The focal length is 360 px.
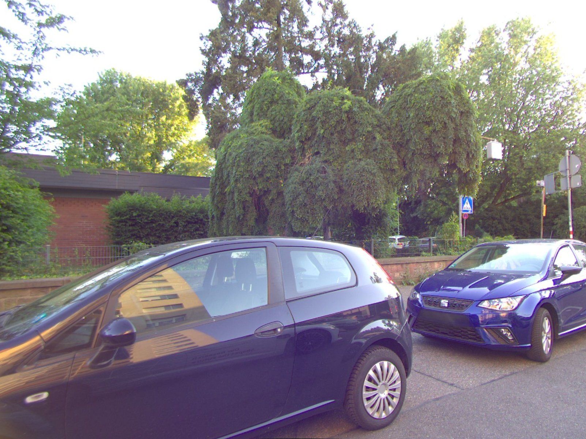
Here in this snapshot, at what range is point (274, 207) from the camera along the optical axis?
9.96 m

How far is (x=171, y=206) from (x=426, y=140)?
31.8 ft

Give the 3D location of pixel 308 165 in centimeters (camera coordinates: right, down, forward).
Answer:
(39, -134, 930)

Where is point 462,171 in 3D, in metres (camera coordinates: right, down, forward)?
(4.80, -1.30, 10.13)

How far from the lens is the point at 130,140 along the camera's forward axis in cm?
4575

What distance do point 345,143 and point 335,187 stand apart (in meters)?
1.18

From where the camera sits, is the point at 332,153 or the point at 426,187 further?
the point at 426,187

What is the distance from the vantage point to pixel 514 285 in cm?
420

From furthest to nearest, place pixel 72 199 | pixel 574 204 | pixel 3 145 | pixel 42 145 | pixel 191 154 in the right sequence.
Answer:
pixel 191 154 > pixel 574 204 > pixel 72 199 > pixel 42 145 > pixel 3 145

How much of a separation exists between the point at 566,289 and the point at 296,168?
6595 mm

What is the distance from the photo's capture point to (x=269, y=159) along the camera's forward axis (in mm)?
9941

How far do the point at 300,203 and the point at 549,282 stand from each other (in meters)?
5.75

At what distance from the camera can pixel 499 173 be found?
31.2 meters

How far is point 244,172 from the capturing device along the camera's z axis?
9.92 metres

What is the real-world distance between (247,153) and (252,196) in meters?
1.21

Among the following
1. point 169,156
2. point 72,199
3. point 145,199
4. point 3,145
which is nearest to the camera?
point 3,145

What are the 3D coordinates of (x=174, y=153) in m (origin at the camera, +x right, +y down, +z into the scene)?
(-15.50, -8.25, 47.46)

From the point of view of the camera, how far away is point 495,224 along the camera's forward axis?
94.9ft

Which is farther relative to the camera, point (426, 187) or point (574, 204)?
point (426, 187)

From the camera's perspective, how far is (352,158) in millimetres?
9317

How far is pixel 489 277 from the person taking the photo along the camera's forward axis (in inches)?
178

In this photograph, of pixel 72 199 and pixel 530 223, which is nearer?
pixel 72 199

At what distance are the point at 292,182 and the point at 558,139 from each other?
2724 cm
